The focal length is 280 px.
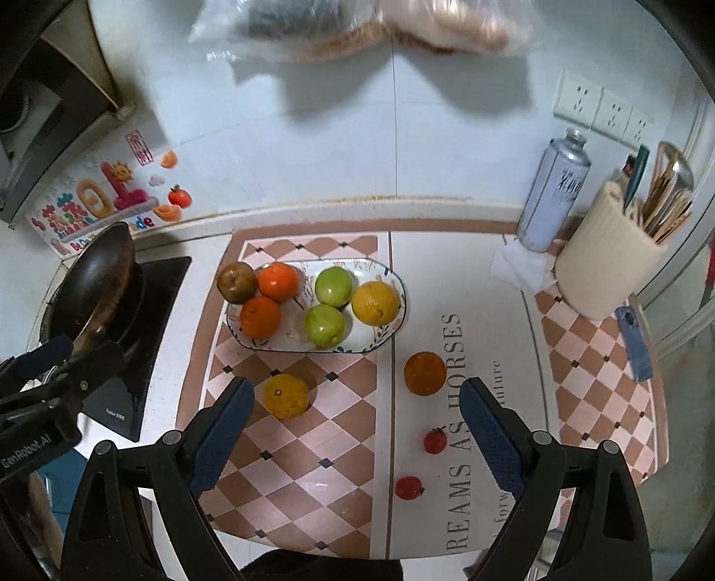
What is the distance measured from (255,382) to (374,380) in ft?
0.560

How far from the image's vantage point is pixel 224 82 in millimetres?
274

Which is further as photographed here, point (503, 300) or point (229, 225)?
point (229, 225)

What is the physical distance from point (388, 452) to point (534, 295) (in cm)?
34.2

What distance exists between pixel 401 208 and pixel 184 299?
1.483 feet

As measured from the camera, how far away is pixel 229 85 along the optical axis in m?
0.279

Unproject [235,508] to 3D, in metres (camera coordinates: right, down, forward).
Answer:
(-0.164, 0.281, 0.273)

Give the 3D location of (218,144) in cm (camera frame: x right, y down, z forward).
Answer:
(-23.4, -27.1, 37.2)

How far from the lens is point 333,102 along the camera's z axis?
1.061ft

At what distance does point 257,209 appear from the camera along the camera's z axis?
0.508m

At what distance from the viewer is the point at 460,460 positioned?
0.290m

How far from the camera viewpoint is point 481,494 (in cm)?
26.1

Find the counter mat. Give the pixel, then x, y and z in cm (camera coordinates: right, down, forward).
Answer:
[452, 393], at (12.8, 12.1, 33.8)

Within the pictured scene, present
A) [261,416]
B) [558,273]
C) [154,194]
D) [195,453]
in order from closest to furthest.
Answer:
1. [195,453]
2. [261,416]
3. [558,273]
4. [154,194]

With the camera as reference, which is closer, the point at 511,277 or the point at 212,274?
the point at 511,277

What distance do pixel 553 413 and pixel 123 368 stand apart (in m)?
0.748

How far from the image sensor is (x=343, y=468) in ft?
0.991

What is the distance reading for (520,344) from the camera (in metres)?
0.359
